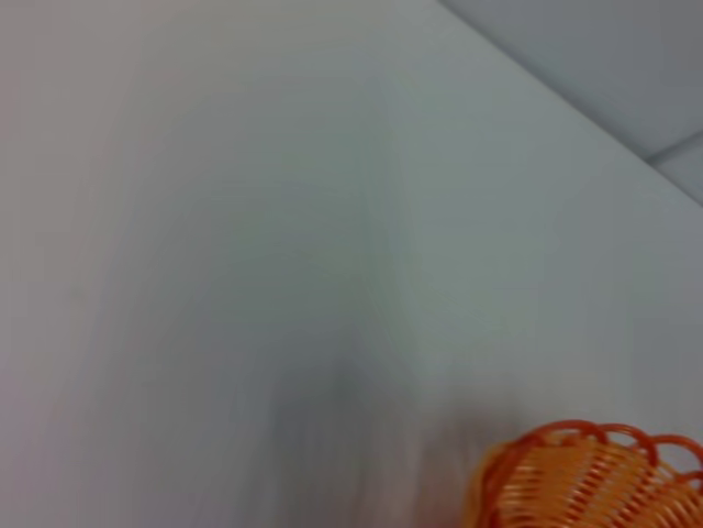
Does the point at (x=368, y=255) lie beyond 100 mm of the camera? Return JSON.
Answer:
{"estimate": true}
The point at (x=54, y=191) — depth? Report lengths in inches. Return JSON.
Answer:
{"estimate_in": 6.9}
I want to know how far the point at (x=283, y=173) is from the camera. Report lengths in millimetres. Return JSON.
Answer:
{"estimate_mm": 233}
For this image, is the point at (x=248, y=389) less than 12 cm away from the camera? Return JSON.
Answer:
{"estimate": false}
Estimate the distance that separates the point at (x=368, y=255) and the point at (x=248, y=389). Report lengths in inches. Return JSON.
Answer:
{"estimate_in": 3.0}
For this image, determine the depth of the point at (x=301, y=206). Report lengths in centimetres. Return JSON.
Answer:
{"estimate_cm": 23.2}
